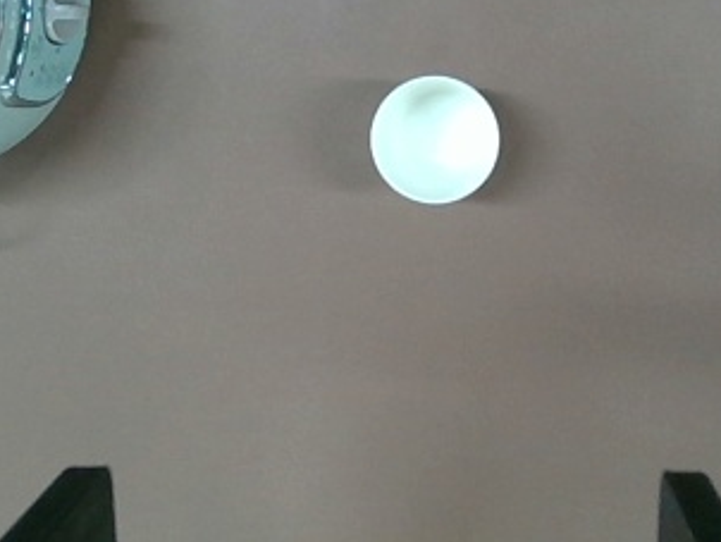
What's the camera's distance to the surface at (223, 111)? Roughly is fine.
~64 centimetres.
How long would a straight line from the surface at (165, 392) to the surface at (208, 452) be? Roughly is fine.
~5 centimetres.
distance camera the surface at (208, 452)
Roughly is fine.
~71 centimetres.
Using depth, how far is the surface at (223, 111) from the surface at (636, 292)? Roughly is fine.
~32 centimetres.
How far away from the viewer does the surface at (318, 402) sit? Roughly is fine.
~69 centimetres.
In this picture, how far from the camera is the surface at (99, 115)? Roughly is fine.
~65 centimetres.
Give me the depth of the surface at (636, 292). Roughly is fine.
~64 centimetres.
